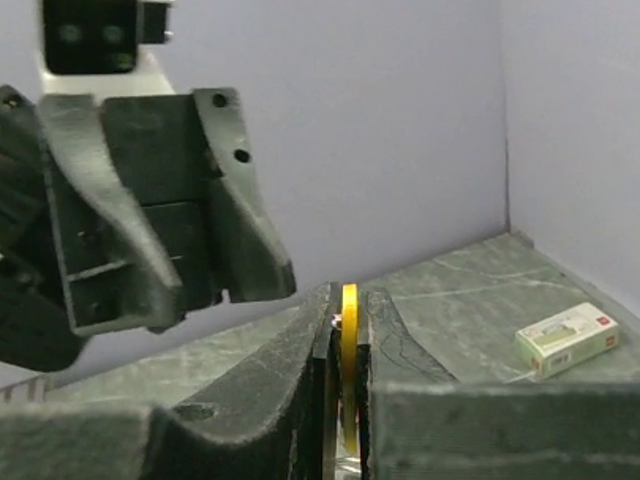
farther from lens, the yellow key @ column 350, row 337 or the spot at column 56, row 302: The spot at column 56, row 302.
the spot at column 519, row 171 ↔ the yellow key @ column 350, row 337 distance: 889 millimeters.
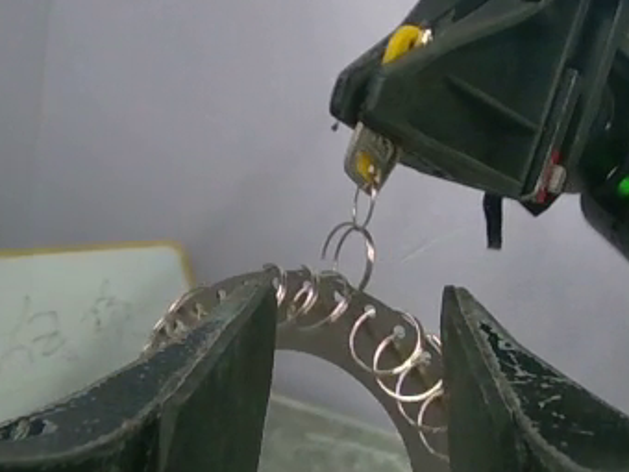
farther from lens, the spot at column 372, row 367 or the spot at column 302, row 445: The spot at column 302, row 445.
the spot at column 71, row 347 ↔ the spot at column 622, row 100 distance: 546 millimeters.
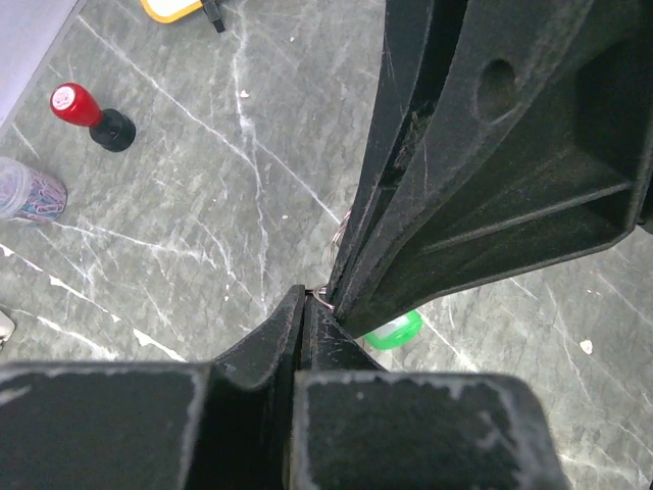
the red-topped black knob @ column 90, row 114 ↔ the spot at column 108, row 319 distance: 197 millimeters.
